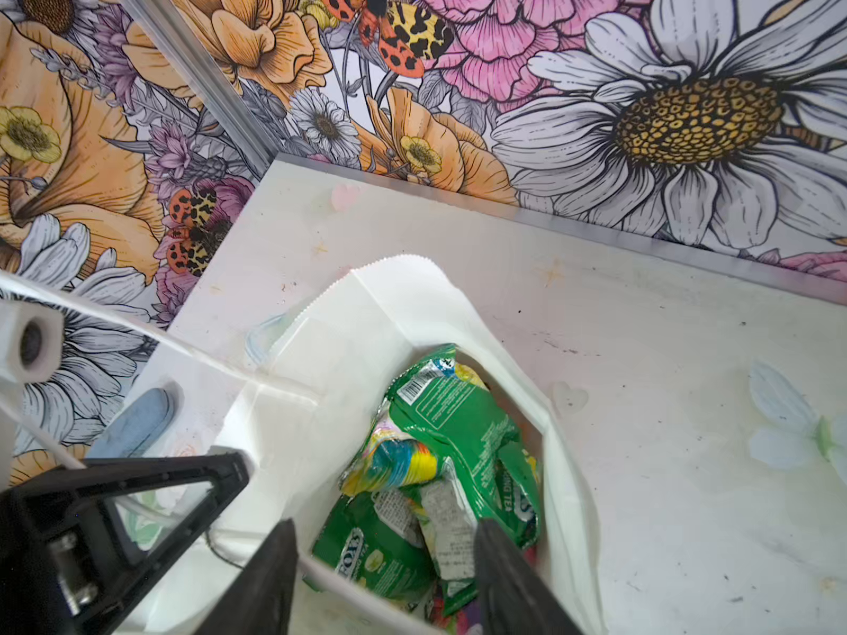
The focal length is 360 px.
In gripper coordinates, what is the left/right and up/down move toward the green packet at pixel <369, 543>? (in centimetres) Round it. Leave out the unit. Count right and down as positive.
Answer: -1, 17
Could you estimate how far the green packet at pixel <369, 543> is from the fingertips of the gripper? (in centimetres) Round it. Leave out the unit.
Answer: 21
